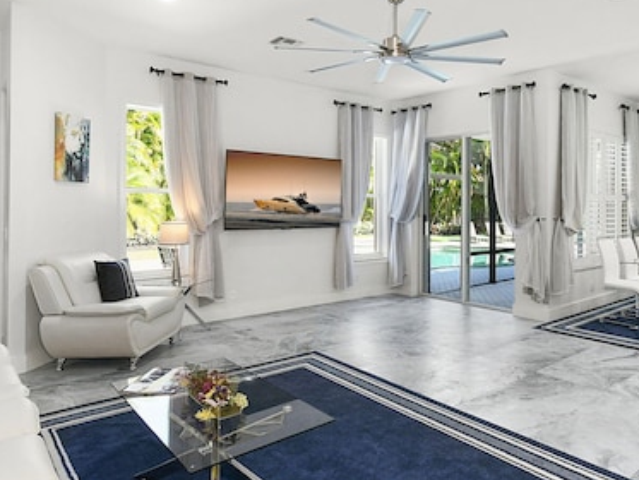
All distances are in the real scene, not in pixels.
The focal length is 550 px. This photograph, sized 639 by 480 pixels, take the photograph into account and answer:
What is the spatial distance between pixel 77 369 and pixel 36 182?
151cm

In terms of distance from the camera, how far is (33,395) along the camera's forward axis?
13.3 feet

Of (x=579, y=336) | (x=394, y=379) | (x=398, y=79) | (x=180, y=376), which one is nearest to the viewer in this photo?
(x=180, y=376)

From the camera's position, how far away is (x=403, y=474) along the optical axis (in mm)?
2676

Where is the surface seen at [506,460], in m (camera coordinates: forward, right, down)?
(2.72, 0.95, 1.11)

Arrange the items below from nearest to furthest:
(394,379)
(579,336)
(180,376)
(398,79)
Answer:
(180,376), (394,379), (579,336), (398,79)

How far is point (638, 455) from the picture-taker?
2.67 metres

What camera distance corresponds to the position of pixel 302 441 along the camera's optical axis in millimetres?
3111

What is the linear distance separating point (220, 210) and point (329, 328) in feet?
5.63

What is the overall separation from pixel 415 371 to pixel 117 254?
3.03 m

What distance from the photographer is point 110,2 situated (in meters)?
4.20

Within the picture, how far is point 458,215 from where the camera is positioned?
713cm

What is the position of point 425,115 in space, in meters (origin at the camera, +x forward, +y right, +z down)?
(7.09, 1.43, -1.67)

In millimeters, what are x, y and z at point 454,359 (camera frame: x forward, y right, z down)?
(4494, 1137, 988)

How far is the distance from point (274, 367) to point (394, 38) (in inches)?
104

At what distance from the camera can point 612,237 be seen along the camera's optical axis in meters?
6.60

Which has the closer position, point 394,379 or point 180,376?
point 180,376

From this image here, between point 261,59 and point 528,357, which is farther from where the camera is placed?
point 261,59

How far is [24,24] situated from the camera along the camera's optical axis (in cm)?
450

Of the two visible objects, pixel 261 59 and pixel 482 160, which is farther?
pixel 482 160

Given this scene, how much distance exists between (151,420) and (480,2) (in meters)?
3.33

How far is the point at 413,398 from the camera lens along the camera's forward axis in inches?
143

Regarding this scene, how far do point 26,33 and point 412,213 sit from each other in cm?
457
